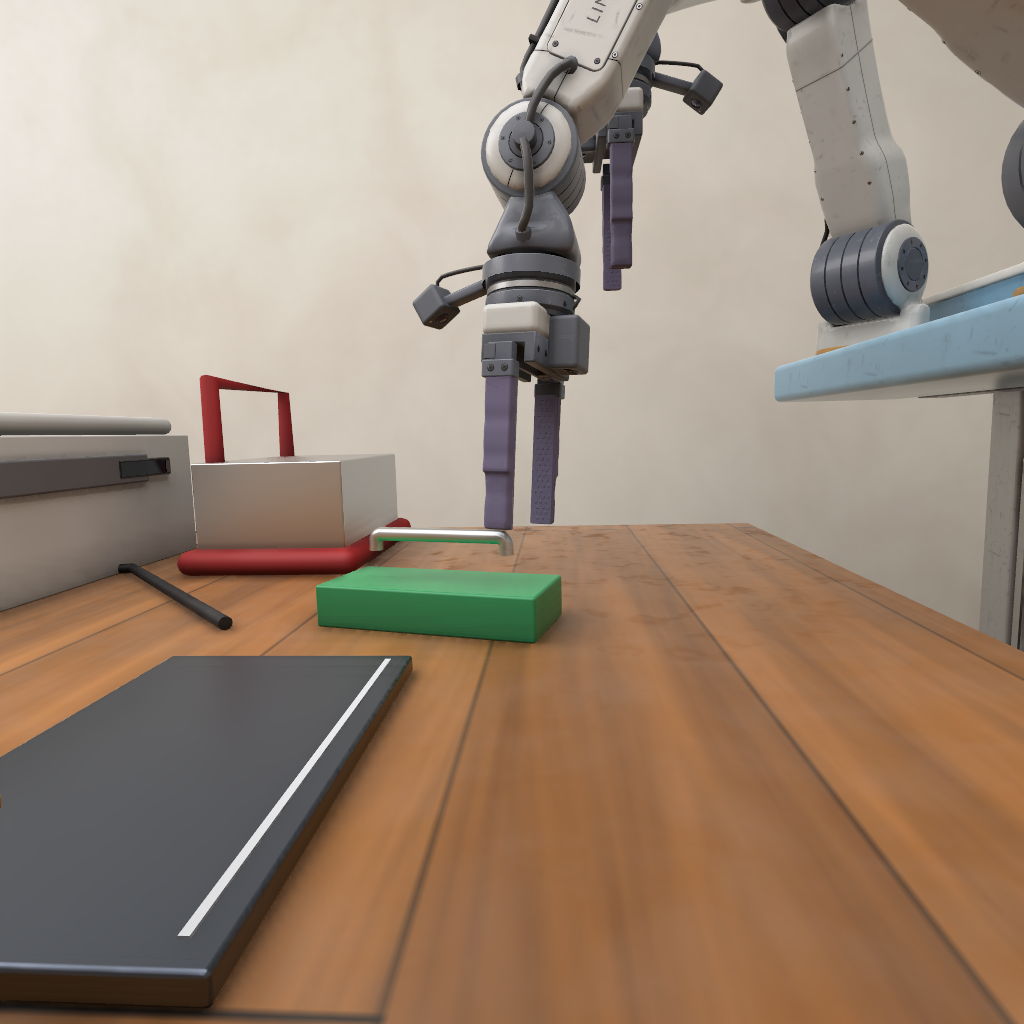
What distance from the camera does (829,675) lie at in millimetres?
350

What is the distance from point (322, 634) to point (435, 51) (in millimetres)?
1586

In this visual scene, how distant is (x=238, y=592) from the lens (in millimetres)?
573

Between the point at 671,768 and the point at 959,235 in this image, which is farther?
the point at 959,235

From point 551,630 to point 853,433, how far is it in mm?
1405

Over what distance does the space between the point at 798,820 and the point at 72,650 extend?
429 millimetres

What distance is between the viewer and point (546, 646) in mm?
408

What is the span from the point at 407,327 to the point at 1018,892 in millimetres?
1582

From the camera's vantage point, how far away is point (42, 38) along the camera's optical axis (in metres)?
1.584

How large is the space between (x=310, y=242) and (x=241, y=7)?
1.813ft

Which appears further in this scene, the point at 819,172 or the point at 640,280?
the point at 640,280

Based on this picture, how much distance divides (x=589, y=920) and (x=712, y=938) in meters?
0.032

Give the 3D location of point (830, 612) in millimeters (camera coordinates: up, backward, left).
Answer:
(-72, -468, -227)

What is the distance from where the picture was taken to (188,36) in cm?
156.2

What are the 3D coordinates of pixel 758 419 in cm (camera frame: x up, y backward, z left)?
(22.3, -158.2, -59.3)

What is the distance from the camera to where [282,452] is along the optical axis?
0.832 meters

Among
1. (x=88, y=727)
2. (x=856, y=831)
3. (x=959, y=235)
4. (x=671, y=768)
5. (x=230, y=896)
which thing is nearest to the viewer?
(x=230, y=896)

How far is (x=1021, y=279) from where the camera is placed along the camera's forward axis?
0.678m

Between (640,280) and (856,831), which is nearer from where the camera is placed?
(856,831)

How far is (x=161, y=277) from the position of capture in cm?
163.4

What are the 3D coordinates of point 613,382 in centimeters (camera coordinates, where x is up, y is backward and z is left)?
(31.4, -159.4, -24.6)

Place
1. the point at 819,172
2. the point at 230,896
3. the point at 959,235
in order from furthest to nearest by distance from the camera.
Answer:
the point at 959,235 > the point at 819,172 > the point at 230,896

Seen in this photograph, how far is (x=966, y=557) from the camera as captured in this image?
5.214 feet
